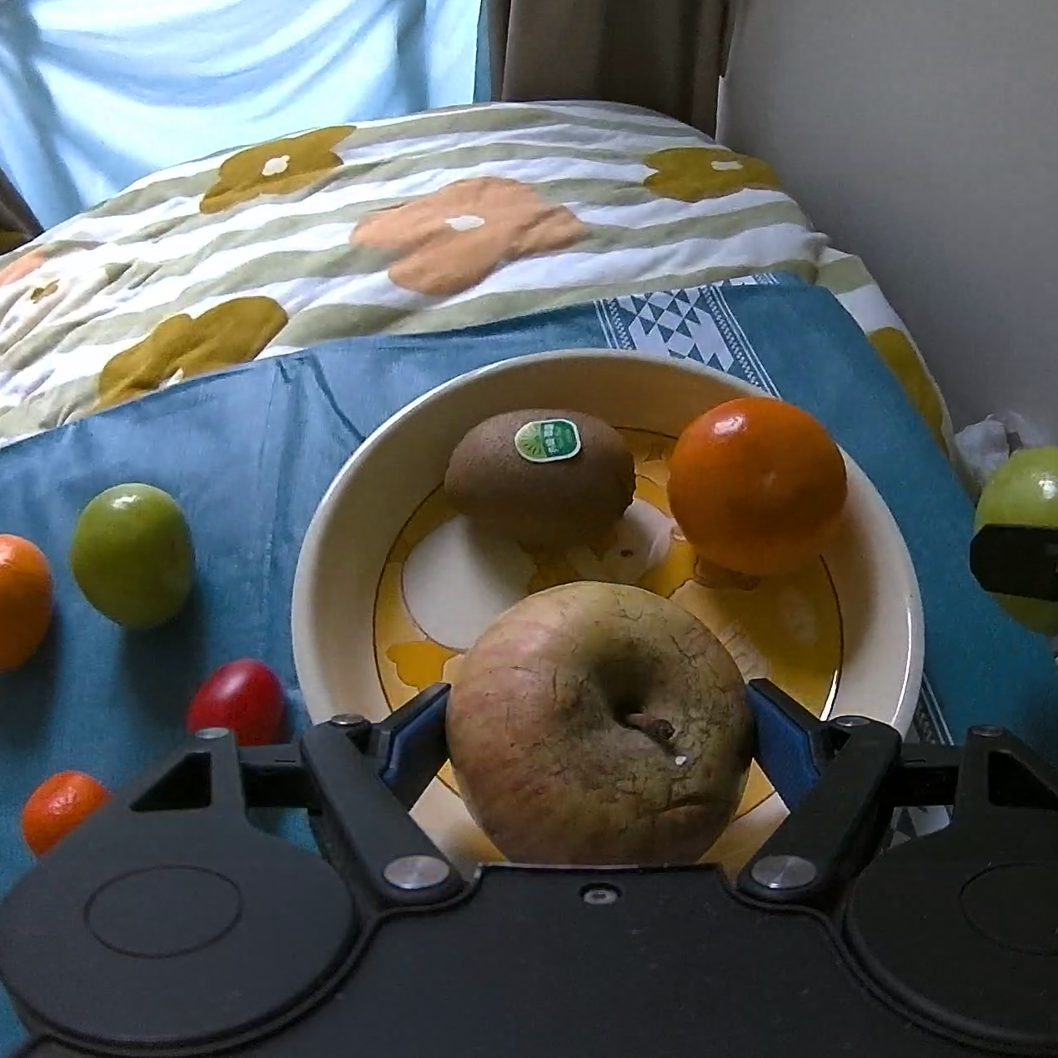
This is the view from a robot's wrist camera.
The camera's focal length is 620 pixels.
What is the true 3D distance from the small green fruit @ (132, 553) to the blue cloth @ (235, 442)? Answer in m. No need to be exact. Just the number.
0.09
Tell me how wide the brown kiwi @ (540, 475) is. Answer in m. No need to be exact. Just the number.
0.06
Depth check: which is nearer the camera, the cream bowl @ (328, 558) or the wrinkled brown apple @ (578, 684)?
wrinkled brown apple
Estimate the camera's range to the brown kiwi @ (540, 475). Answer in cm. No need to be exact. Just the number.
19
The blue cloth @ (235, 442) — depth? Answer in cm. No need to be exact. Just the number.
25
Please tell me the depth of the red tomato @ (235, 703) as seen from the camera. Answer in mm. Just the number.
162
